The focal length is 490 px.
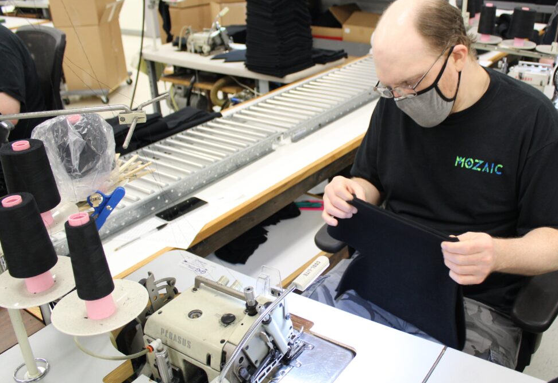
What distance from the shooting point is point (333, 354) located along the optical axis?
95 cm

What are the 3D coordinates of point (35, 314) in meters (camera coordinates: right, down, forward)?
(-0.56, 0.28, 1.13)

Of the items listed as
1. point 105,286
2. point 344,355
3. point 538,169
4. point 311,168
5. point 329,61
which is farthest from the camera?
point 329,61

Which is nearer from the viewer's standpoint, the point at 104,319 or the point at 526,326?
the point at 104,319

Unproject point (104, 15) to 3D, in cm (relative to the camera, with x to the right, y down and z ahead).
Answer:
(-53, -54, 150)

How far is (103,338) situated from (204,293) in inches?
9.5

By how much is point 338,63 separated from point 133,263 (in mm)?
2252

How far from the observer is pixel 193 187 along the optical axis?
164 cm

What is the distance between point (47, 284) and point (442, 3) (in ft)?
3.47

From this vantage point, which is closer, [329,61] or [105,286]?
[105,286]

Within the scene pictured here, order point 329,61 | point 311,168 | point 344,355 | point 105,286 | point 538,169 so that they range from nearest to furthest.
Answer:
point 105,286 → point 344,355 → point 538,169 → point 311,168 → point 329,61

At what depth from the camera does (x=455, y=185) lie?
4.25 feet

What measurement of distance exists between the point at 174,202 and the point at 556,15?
2580 mm

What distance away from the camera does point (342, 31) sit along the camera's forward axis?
12.7 feet

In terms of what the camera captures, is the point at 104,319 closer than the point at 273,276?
Yes

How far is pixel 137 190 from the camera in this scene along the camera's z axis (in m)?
1.58

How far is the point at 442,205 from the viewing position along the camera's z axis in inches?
52.6

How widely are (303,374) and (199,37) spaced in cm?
280

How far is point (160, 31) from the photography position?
374 centimetres

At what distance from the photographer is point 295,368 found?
923 mm

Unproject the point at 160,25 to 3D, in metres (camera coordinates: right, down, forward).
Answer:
(-0.93, -1.30, 3.84)

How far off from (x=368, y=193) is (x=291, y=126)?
65 centimetres

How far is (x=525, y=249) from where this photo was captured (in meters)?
1.11
